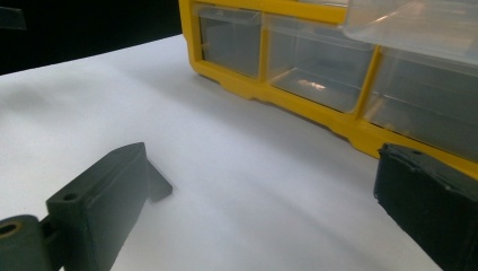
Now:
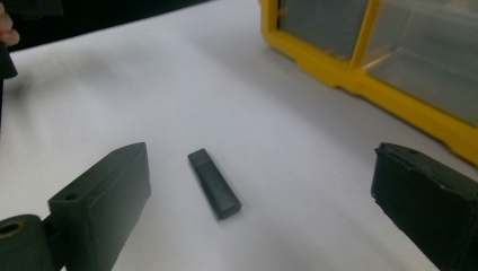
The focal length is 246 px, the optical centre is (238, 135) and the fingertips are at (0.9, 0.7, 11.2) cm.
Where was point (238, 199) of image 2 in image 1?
[171, 185]
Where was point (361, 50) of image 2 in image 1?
[264, 67]
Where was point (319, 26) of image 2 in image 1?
[234, 54]
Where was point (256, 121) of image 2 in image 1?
[187, 129]
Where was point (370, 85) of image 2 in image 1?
[275, 92]
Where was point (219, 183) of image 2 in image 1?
[155, 175]
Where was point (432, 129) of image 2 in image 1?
[319, 119]
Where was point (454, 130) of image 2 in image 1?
[332, 116]
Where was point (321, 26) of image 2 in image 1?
[235, 53]
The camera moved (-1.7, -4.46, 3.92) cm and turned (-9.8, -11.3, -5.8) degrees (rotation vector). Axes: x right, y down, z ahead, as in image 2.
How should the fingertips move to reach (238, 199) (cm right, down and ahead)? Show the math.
In image 1: (171, 185)
Lens distortion: small
Without the rotation = (171, 185) rotated by (9.8, 11.3, 5.8) degrees = (219, 137)
Shift in y = 137 − 199 = -62 px
Pixels from centre = 137 − 135 = 2 px
Depth = (focal length × move down − pixels from centre × move ahead) / shift = (246 × (-4.46) − 2 × 3.92) / (-62) = (-1097.16 − 7.84) / (-62) = -1105 / (-62) = 17.8 cm
Right of the camera = (x − centre x) × depth / focal length = (238 − 238) × 17.8 / 246 = 0.0 cm
Down from the camera = (y − centre y) × depth / focal length = (199 − 135) × 17.8 / 246 = 4.6 cm
Offset = (right, down, depth) − fingertips = (0.0, 4.6, 17.8) − (0.9, 0.7, 11.2) = (-0.9, 3.9, 6.6) cm
Between the fingers? no
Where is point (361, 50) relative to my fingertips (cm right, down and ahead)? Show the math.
In image 1: (264, 67)
Lens distortion: small
Without the rotation = (264, 67) rotated by (9.8, 11.3, 5.8) degrees = (328, 20)
Shift in x = 328 − 361 = -33 px
Pixels from centre = 328 − 238 = 90 px
Depth = (focal length × move right − pixels from centre × move ahead) / shift = (246 × (-1.7) − 90 × 3.92) / (-33) = (-418.2 − 352.8) / (-33) = -771 / (-33) = 23.4 cm
Right of the camera = (x − centre x) × depth / focal length = (361 − 238) × 23.4 / 246 = 11.7 cm
Down from the camera = (y − centre y) × depth / focal length = (50 − 135) × 23.4 / 246 = -8.1 cm
Offset = (right, down, depth) − fingertips = (11.7, -8.1, 23.4) − (0.9, 0.7, 11.2) = (10.8, -8.8, 12.2) cm
Between the fingers? no
